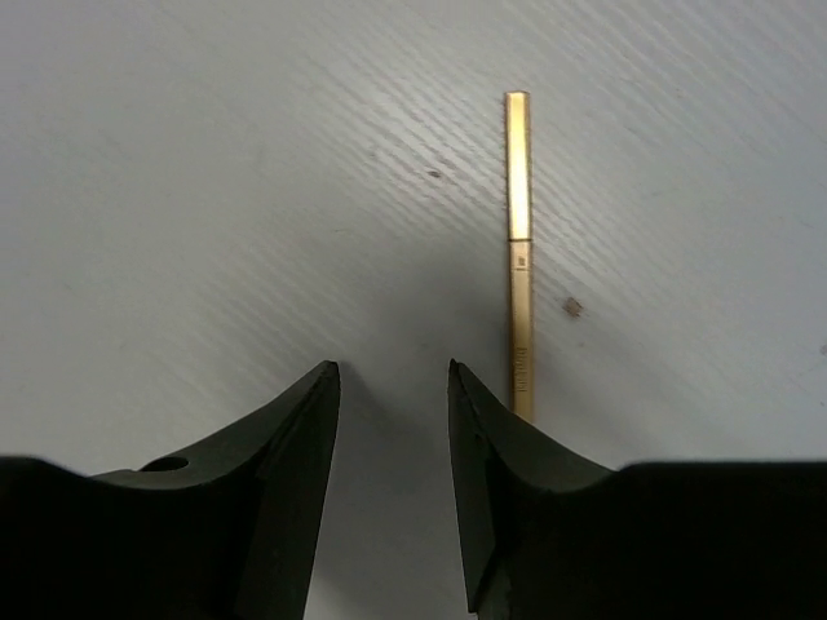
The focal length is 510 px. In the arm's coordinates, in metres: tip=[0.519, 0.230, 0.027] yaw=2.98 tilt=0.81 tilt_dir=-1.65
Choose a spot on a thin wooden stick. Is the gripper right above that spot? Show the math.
Thin wooden stick: pixel (517, 246)
Going straight down, the gripper lands at: (394, 371)
Gap right in the picture ≈ 0.035 m
Gap up in the picture ≈ 0.037 m
Picture right, in the arm's axes = (cos(yaw), sin(yaw)) = (cos(2.98), sin(2.98)) = (-0.987, 0.161)
Picture up, in the arm's axes = (-sin(yaw), cos(yaw)) = (-0.161, -0.987)
Move = gap right × picture right + gap up × picture up = 0.035 × (-0.987, 0.161) + 0.037 × (-0.161, -0.987) = (-0.041, -0.031) m
New position = tip + move = (0.519, 0.230) + (-0.041, -0.031) = (0.478, 0.199) m
Distance to move = √((-0.041)² + (-0.031)²) = 0.051 m
Lined up (within 0.02 m)? 0.051 ≥ 0.02, so no
